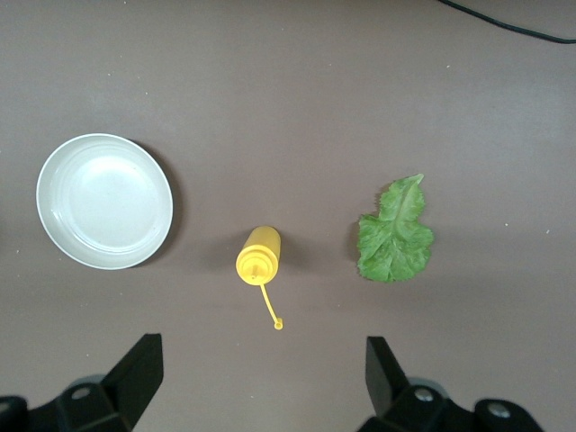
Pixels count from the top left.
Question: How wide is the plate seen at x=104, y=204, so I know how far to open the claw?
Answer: 7.9 in.

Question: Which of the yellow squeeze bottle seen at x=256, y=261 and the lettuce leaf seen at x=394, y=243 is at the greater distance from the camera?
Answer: The lettuce leaf.

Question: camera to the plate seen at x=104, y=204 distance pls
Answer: 20.6 in.

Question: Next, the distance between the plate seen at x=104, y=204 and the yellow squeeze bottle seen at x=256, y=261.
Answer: 11.4 in.

